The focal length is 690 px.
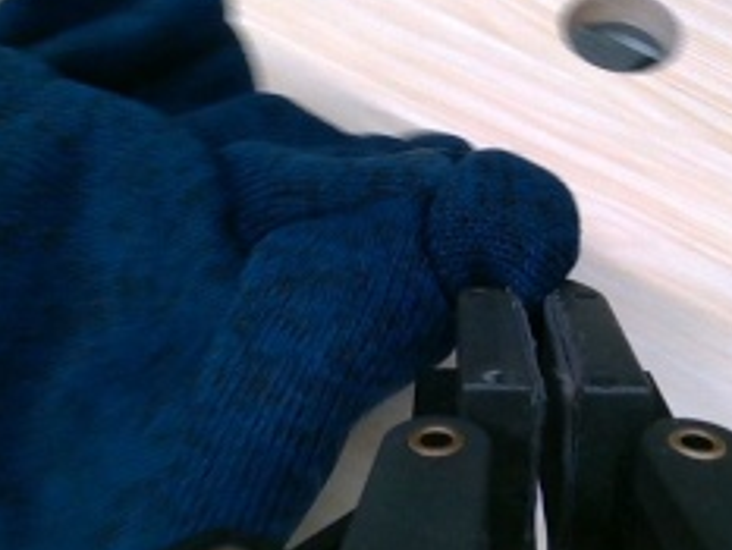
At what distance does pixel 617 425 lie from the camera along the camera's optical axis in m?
0.07

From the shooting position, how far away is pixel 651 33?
0.28m

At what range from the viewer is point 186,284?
0.567 ft

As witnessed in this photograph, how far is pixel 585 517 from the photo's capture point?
0.08 metres

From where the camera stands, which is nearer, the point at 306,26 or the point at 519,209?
the point at 519,209

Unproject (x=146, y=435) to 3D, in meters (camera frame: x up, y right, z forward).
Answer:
(-0.038, -0.050, 0.167)

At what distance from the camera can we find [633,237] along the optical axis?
23.2cm

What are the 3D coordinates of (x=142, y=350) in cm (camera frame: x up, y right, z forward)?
(-1.8, -5.3, 17.5)

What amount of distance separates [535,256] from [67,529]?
12.9 cm

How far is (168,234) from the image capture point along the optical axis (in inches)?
6.91

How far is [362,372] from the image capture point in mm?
125

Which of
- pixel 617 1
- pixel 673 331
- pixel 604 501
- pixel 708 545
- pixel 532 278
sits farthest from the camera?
pixel 617 1

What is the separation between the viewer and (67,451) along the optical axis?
176 mm

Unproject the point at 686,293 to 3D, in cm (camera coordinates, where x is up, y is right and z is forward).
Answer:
(-0.6, 10.9, 21.9)

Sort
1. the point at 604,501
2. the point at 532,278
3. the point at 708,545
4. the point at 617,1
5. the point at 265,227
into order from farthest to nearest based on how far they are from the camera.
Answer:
the point at 617,1
the point at 265,227
the point at 532,278
the point at 604,501
the point at 708,545

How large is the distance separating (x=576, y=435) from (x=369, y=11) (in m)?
0.26

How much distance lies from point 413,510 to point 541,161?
0.21 meters

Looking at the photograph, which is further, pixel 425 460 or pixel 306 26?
pixel 306 26

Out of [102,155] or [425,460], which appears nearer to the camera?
[425,460]

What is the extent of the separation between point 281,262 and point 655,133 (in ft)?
0.58

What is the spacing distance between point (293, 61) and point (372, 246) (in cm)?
17.2

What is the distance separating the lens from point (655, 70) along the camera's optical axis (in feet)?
0.88

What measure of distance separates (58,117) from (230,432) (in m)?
0.11
